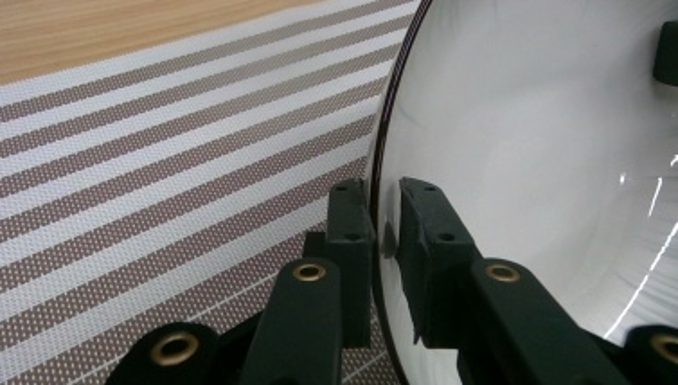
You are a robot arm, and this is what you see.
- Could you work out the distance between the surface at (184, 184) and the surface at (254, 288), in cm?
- 6.3cm or so.
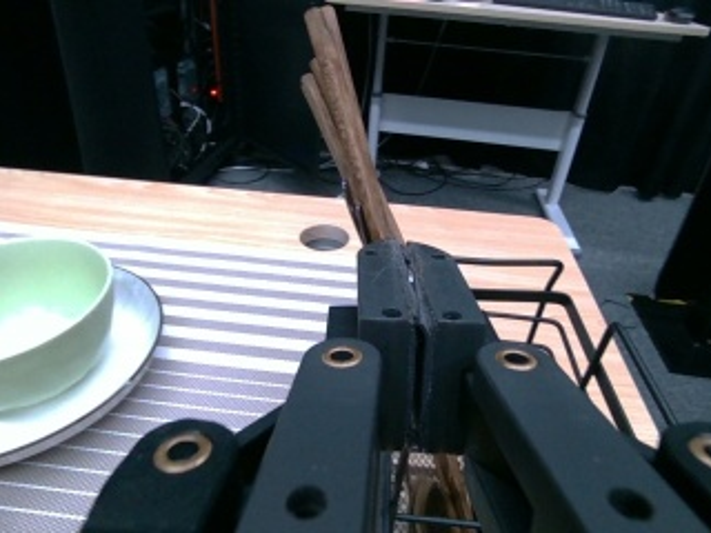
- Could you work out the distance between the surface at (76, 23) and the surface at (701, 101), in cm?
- 213.9cm or so.
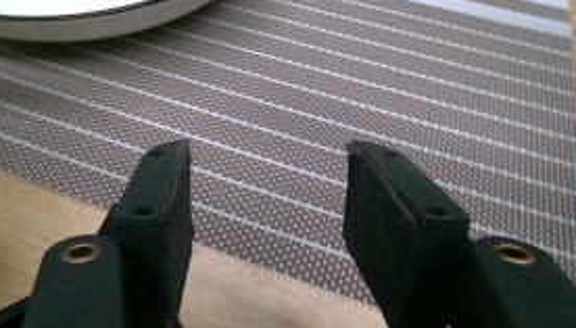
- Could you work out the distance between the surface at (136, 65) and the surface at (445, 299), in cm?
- 14.8cm or so.
